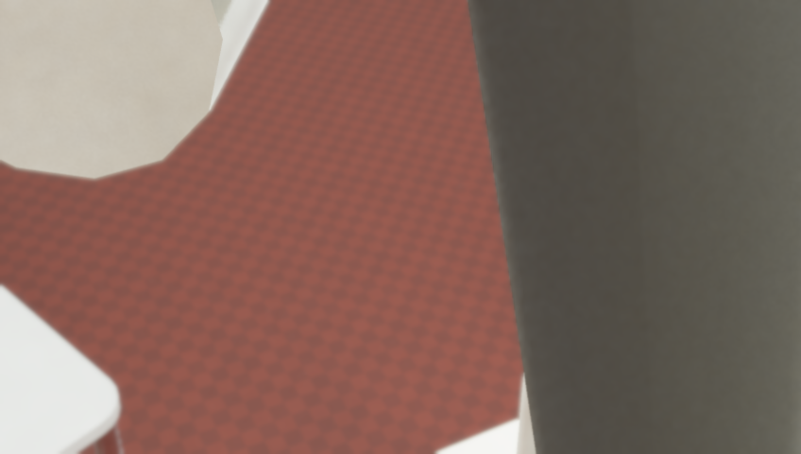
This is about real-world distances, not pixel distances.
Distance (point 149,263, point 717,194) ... 6.1 feet
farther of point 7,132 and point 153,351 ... point 153,351
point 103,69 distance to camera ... 0.7 feet
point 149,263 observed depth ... 6.5 feet
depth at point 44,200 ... 6.9 feet
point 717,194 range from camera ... 0.6 feet
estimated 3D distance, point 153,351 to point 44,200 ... 1.6 feet
